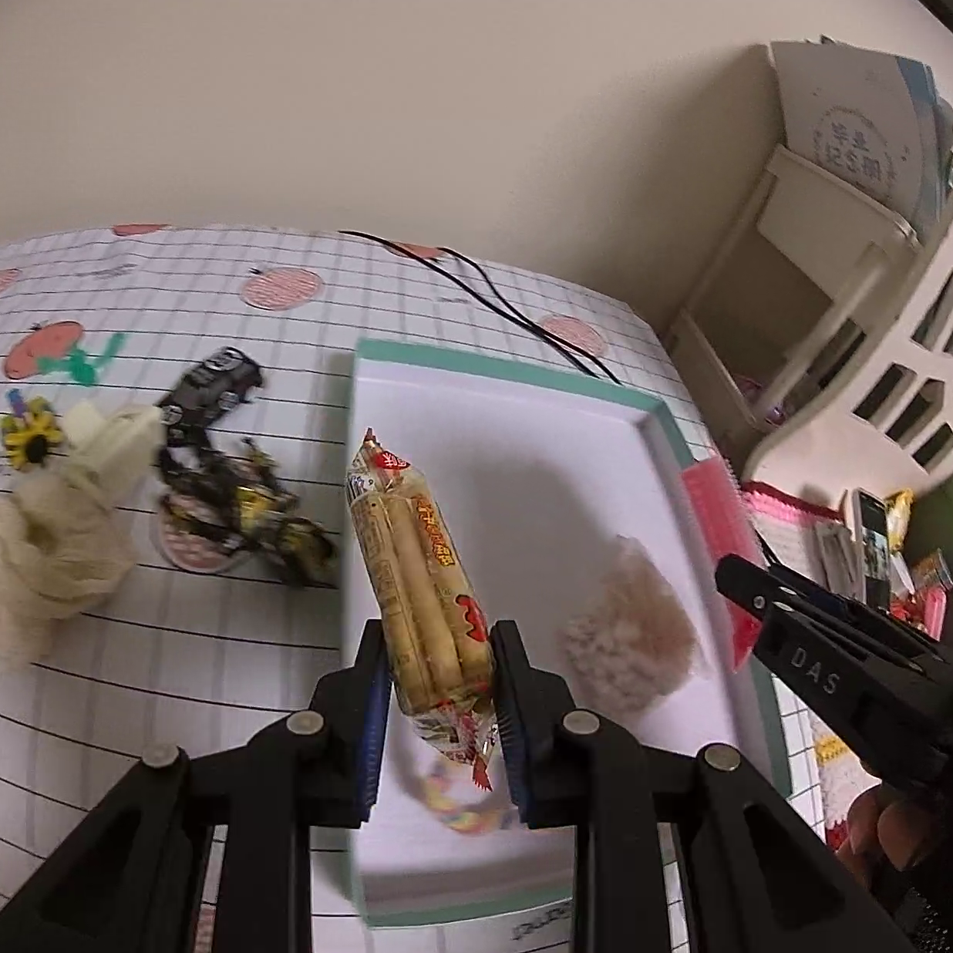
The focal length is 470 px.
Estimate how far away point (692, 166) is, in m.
0.368
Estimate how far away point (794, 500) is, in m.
0.359
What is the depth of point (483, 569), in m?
0.235
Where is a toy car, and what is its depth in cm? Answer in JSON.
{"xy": [210, 388], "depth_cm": 22.6}
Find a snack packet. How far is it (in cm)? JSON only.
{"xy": [418, 577], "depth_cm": 12.1}
